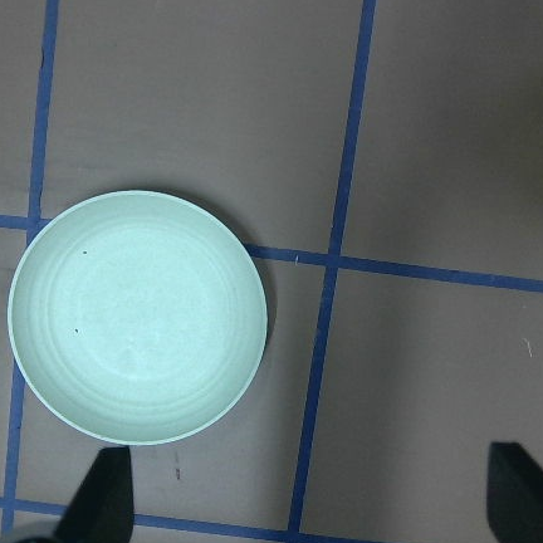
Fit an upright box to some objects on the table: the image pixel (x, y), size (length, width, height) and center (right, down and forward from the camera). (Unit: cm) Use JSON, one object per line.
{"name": "light green plate", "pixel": [135, 317], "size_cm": [19.8, 19.5, 2.2], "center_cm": [-10.5, 3.8, 46.8]}

